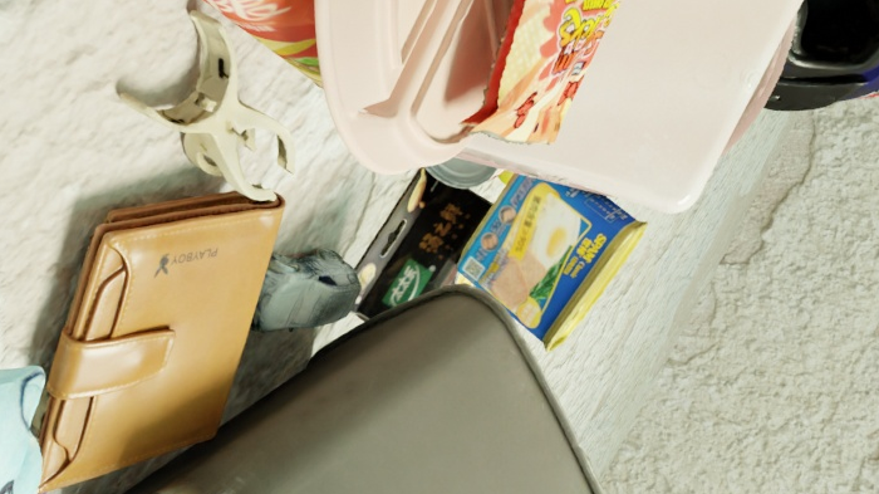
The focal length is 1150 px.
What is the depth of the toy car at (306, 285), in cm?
65.3
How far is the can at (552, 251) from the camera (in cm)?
74.2
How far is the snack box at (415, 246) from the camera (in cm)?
80.2
